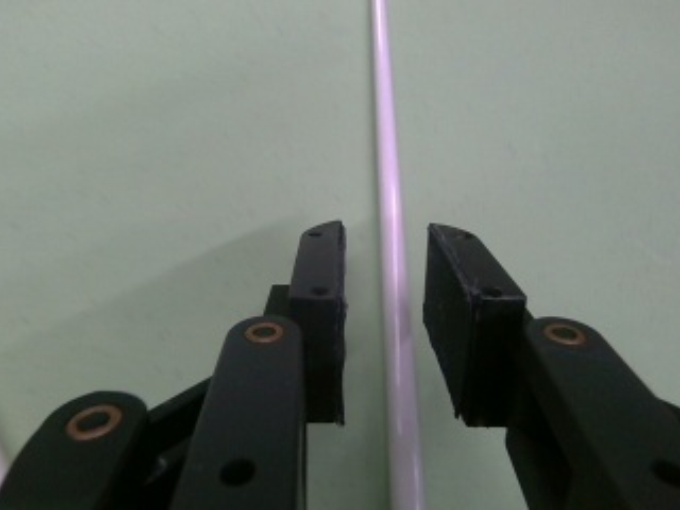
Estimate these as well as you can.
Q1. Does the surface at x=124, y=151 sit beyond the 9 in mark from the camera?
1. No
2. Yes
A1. 1. No

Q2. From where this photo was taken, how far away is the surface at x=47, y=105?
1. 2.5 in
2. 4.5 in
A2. 2. 4.5 in

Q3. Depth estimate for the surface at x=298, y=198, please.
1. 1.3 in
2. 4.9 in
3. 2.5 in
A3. 2. 4.9 in

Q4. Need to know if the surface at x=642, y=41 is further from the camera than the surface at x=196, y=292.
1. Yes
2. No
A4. 1. Yes

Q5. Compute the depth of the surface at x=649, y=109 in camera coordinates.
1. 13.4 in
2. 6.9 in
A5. 2. 6.9 in

